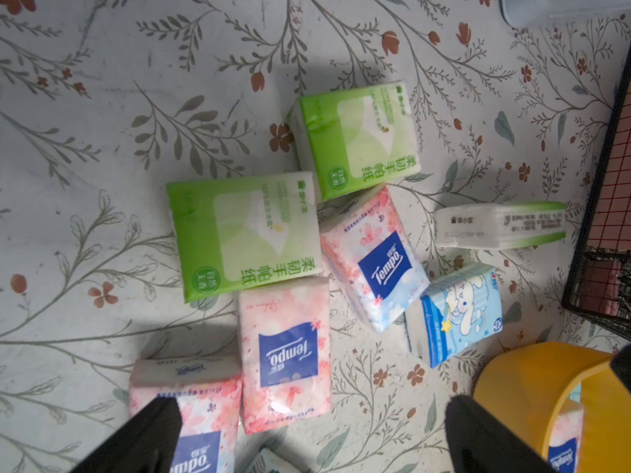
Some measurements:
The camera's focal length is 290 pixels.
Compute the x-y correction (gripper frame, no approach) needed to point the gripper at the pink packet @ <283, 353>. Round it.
1 centimetre left, 3 centimetres down
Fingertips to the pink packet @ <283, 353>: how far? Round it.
Approx. 6 centimetres
